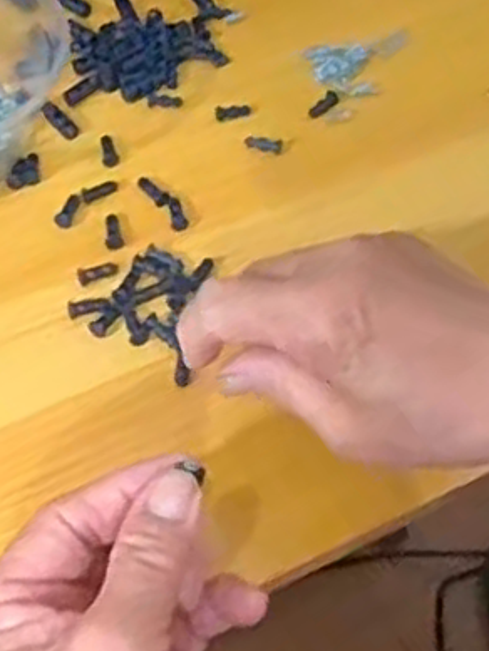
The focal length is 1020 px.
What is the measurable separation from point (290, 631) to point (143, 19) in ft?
1.763

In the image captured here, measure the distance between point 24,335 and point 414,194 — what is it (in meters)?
0.186

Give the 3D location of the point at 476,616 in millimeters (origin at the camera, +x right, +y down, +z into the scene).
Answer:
(189, 239, 864)

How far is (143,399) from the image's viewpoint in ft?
1.267

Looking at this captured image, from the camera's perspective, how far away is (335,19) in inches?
20.52

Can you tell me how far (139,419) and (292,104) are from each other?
0.182 m

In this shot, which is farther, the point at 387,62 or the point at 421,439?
the point at 387,62

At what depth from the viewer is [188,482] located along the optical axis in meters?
0.282

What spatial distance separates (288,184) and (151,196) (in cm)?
6.3

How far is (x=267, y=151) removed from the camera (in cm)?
46.5

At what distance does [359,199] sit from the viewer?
0.459 metres

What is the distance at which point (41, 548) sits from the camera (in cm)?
28.0

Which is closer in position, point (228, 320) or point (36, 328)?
point (228, 320)

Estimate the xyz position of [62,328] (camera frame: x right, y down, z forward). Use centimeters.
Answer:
(-7.2, 0.1, 39.8)

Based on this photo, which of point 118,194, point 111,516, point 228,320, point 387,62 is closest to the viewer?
point 111,516

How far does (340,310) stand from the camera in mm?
309

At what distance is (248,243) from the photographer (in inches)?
17.10

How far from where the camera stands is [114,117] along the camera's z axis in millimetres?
464

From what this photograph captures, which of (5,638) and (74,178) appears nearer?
(5,638)

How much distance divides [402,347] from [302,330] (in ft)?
0.100

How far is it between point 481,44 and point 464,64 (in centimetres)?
1.8

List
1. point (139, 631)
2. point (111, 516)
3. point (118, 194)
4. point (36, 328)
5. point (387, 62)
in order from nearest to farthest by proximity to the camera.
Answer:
point (139, 631), point (111, 516), point (36, 328), point (118, 194), point (387, 62)

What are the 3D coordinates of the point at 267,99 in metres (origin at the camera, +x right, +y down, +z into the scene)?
(0.010, -0.107, 0.483)
